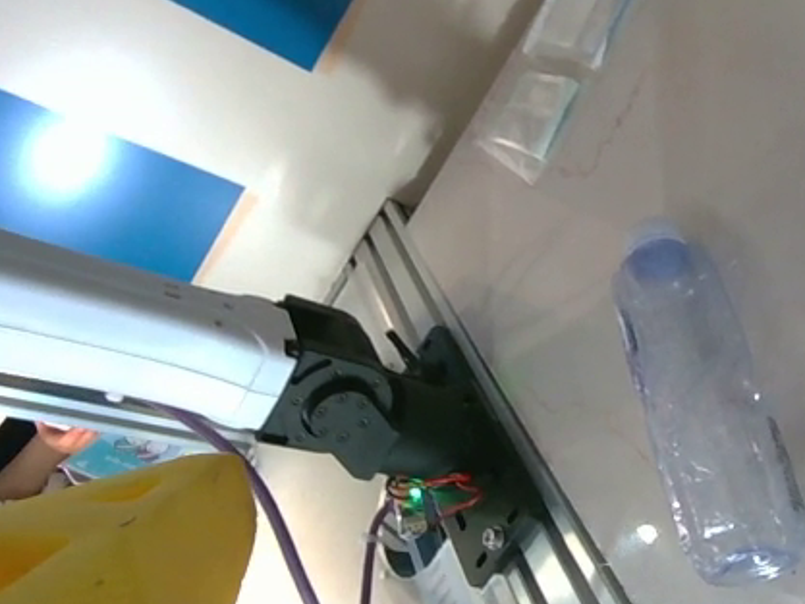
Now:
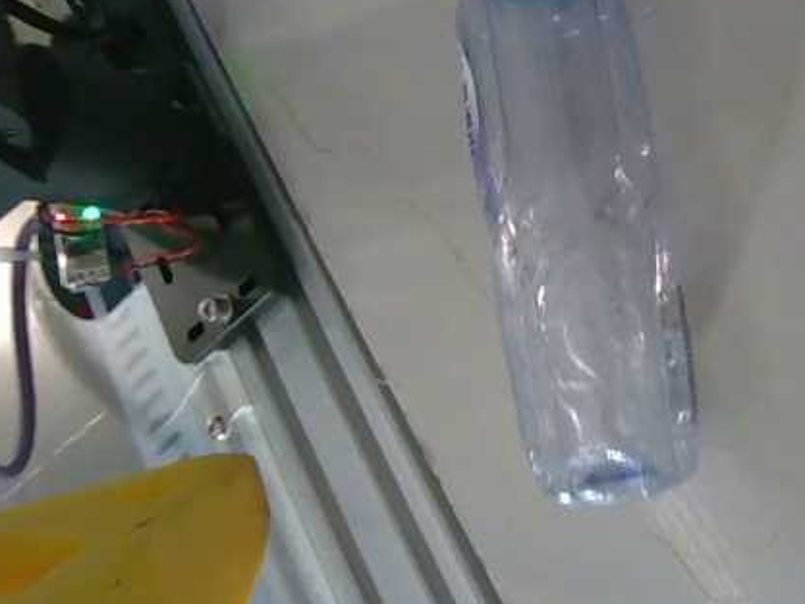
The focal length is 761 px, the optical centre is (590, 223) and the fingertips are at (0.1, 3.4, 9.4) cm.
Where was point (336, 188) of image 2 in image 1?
[564, 433]
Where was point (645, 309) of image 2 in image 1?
[745, 432]
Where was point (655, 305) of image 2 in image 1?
[758, 432]
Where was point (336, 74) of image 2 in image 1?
[559, 361]
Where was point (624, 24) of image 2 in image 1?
[714, 271]
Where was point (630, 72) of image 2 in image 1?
[719, 297]
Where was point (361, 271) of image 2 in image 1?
[584, 486]
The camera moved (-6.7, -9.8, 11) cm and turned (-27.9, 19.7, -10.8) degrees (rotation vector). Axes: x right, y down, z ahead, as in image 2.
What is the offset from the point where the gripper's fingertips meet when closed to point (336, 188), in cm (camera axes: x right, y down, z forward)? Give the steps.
In image 1: (564, 433)
Lens distortion: small
Corrected for the turn = (564, 433) rotated by (27.9, -19.7, 10.8) degrees = (280, 18)
Parallax in y = 18 - 188 = -170 px
Pixels from centre = 18 - 223 = -205 px
Depth = (focal length · move down - pixels from centre · move ahead) / parallax = (761 · (-9.8) - (-205) · 11) / (-170) = (-7457.8 - (-2255)) / (-170) = -5202.8 / (-170) = 30.6 cm
Right of the camera = (x - centre x) · depth / focal length = (336 - 590) · 30.6 / 761 = -10.2 cm
Down from the camera = (y - centre y) · depth / focal length = (188 - 223) · 30.6 / 761 = -1.4 cm
Offset = (right, down, depth) - fingertips = (-10.2, -1.4, 30.6) - (0.1, 3.4, 9.4) = (-10.3, -4.8, 21.2) cm
Between the fingers? no
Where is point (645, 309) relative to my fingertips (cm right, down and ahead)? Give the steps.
In image 1: (745, 432)
Lens distortion: small
Corrected for the turn = (745, 432) rotated by (27.9, -19.7, 10.8) degrees = (471, 52)
Parallax in y = 52 - 309 = -257 px
Pixels from centre = 52 - 223 = -171 px
Depth = (focal length · move down - pixels from centre · move ahead) / parallax = (761 · (-9.8) - (-171) · 11) / (-257) = (-7457.8 - (-1881)) / (-257) = -5576.8 / (-257) = 21.7 cm
Right of the camera = (x - centre x) · depth / focal length = (645 - 590) · 21.7 / 761 = 1.6 cm
Down from the camera = (y - centre y) · depth / focal length = (309 - 223) · 21.7 / 761 = 2.5 cm
Offset = (right, down, depth) - fingertips = (1.6, 2.5, 21.7) - (0.1, 3.4, 9.4) = (1.5, -0.9, 12.3) cm
Between the fingers? no
